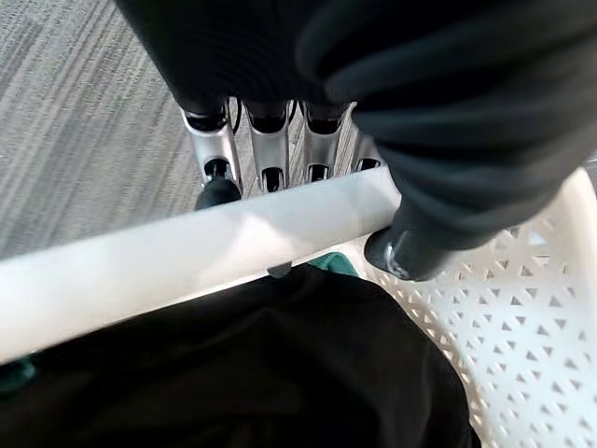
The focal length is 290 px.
Query: What is the depth value of the point at 584,256, in cm? Answer in JSON.
Result: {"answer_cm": 12.4}
Query: What is the depth value of the point at 31,301, in cm? Answer in JSON.
Result: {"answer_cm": 7.7}
Query: What is the depth value of the point at 120,72, in cm? Answer in JSON.
Result: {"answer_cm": 54.7}
Query: What is the depth value of the point at 481,222, in cm? Answer in JSON.
Result: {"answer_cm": 6.3}
Query: What is the depth value of the point at 297,411, in cm? Answer in JSON.
Result: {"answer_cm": 16.1}
